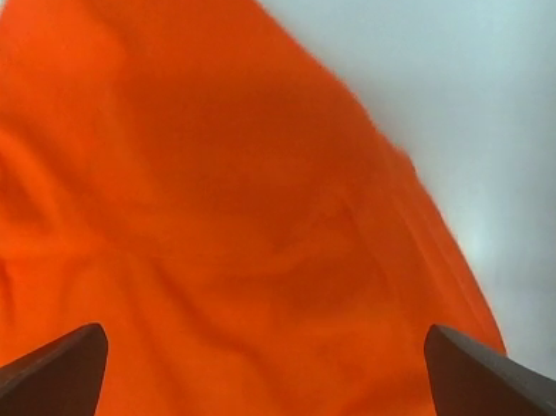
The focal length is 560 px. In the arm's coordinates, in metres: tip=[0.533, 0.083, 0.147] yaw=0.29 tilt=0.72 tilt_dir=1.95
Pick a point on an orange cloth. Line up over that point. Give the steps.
Orange cloth: pixel (196, 195)
Going straight down, the gripper lands at: (283, 265)
Gap right in the image: about -0.040 m
Gap up in the image: about 0.033 m
Image right, in the arm's axes = (cos(yaw), sin(yaw)) = (cos(0.29), sin(0.29)) = (0.958, 0.286)
Image up, in the arm's axes = (-sin(yaw), cos(yaw)) = (-0.286, 0.958)
Move = gap right * image right + gap up * image up = -0.040 * (0.958, 0.286) + 0.033 * (-0.286, 0.958) = (-0.048, 0.020) m
Target = tip + move = (0.533, 0.083) + (-0.048, 0.020) = (0.485, 0.103) m
Length of the move = sqrt((-0.048)^2 + 0.020^2) = 0.052 m
Already lined up (within 0.02 m)? 0.052 >= 0.02, so no
